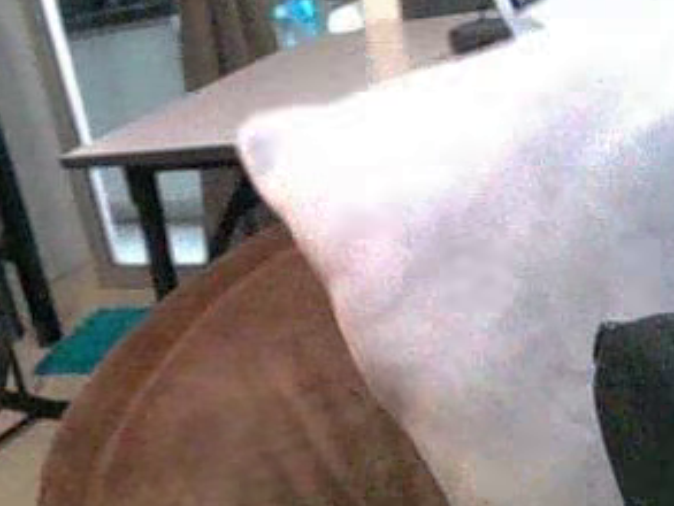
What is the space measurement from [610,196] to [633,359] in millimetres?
95

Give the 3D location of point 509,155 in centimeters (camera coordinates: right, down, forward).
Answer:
(3.8, -2.2, 21.8)

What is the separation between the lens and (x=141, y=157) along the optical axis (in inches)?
37.93

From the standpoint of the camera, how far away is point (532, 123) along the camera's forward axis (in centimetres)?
21.8

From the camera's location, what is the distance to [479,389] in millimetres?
209

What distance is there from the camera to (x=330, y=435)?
0.678 metres

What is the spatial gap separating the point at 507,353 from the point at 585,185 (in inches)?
1.49

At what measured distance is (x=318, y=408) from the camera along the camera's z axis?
2.224ft

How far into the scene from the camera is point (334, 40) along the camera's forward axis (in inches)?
56.14

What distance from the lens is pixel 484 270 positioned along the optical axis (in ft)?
0.697

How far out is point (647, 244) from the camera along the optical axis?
179 mm

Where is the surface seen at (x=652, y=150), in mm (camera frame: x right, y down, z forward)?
(58, -19, 184)

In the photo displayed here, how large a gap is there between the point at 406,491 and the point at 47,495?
0.261 meters

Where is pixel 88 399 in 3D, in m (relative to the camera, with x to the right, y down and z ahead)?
(-0.187, 0.110, 0.684)

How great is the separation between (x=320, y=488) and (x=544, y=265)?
51.2 centimetres

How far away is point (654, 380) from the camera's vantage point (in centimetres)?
9.2

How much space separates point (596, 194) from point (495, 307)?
1.32 inches
